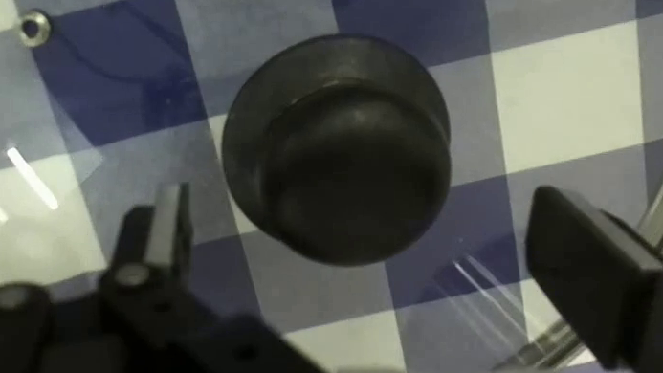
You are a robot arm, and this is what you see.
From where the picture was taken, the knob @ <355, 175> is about 162 mm away.
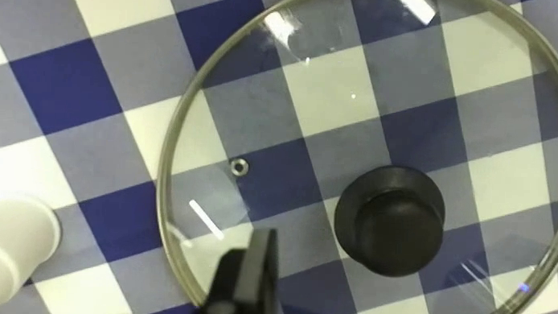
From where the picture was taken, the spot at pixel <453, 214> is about 347 mm away.
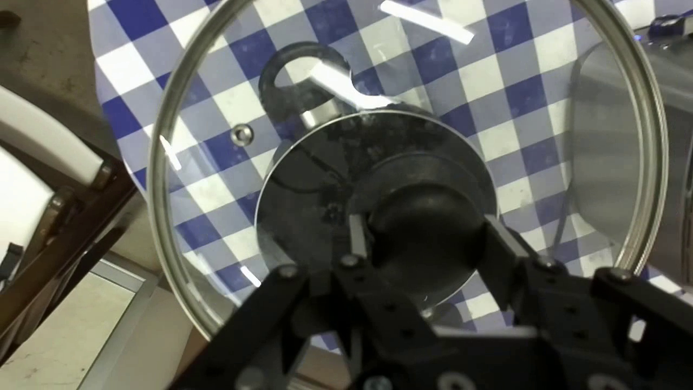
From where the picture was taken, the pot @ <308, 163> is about 197 mm away.
